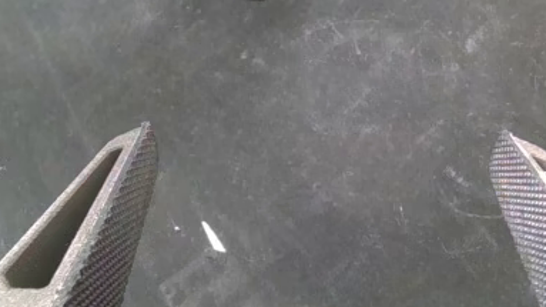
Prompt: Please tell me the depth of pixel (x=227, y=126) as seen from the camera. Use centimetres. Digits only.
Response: 28.6

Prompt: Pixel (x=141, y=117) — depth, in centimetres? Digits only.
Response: 30.9

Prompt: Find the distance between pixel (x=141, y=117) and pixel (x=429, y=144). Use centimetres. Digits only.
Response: 18.2

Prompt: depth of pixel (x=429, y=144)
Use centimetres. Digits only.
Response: 24.2

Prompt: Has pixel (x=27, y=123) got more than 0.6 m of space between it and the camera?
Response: Nope.

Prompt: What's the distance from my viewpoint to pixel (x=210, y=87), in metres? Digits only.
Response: 0.299

